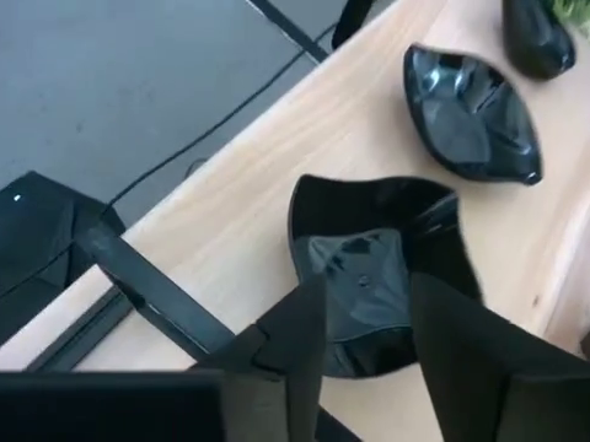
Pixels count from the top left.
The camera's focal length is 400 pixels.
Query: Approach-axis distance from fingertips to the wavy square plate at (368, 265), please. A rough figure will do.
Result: 0.08 meters.
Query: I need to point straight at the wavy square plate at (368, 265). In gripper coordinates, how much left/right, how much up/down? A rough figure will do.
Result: Right 0.01 meters, down 0.03 meters.
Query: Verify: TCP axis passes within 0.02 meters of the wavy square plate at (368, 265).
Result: No.
